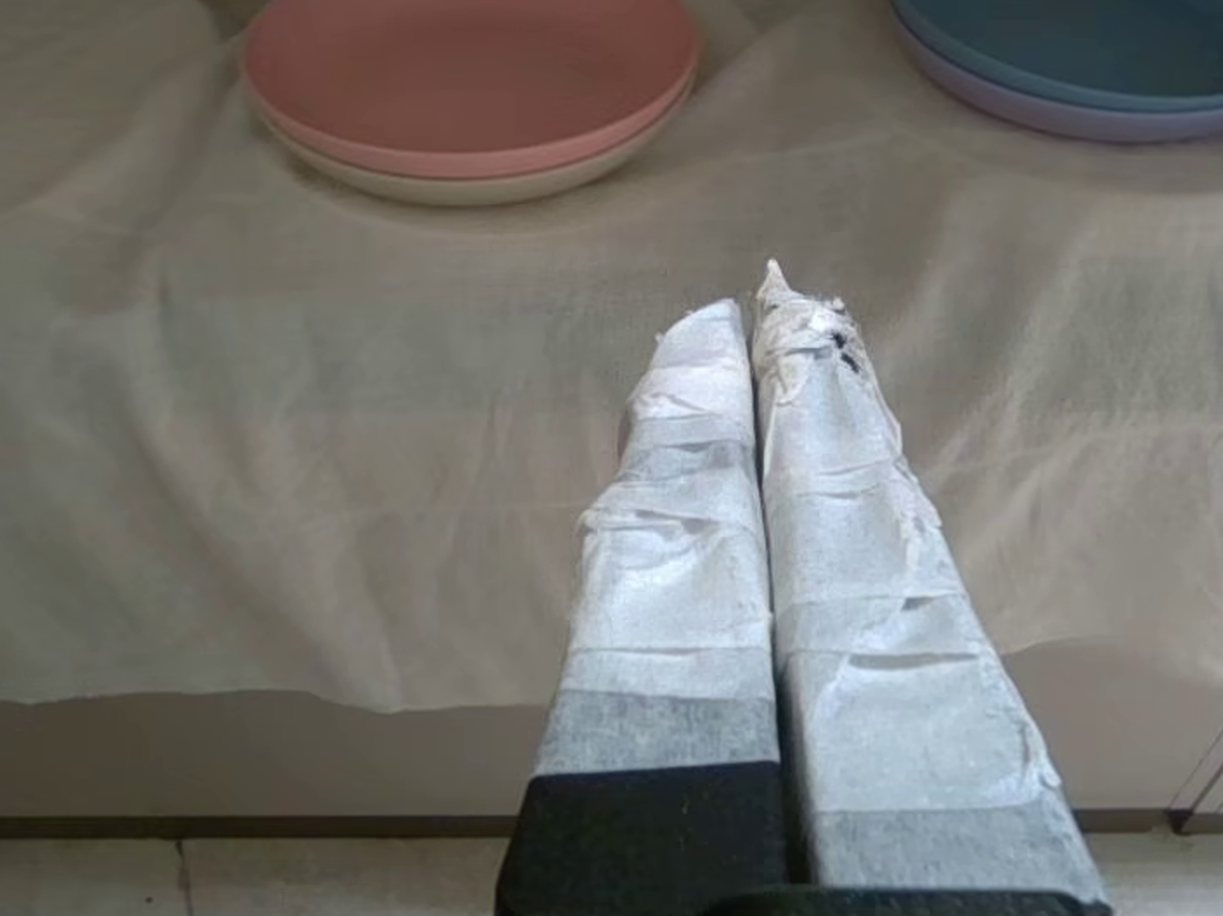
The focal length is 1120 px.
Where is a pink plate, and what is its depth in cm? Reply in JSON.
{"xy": [465, 61], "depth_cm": 49.8}
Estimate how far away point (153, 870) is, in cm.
70.5
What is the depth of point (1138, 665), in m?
0.568
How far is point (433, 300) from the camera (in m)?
0.419
